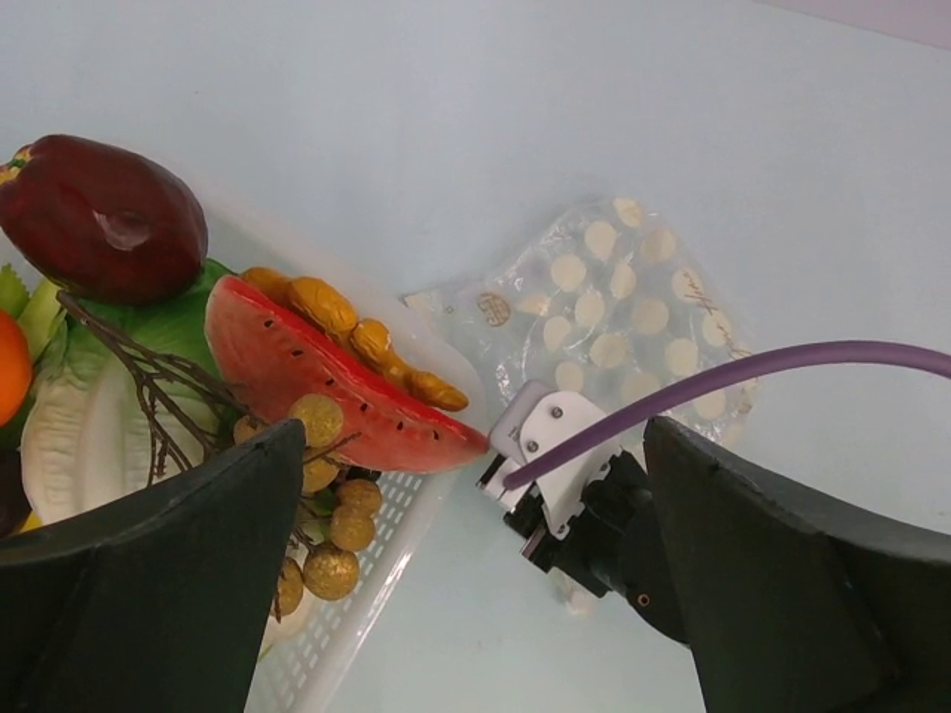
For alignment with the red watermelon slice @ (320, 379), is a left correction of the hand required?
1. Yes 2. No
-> 1
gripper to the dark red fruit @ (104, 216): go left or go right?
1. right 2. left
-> 2
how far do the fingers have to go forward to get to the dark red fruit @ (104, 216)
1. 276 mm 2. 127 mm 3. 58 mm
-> 2
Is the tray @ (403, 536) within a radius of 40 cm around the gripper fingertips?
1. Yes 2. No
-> 1
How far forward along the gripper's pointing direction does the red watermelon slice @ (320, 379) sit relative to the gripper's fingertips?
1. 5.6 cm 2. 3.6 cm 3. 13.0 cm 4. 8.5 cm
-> 4
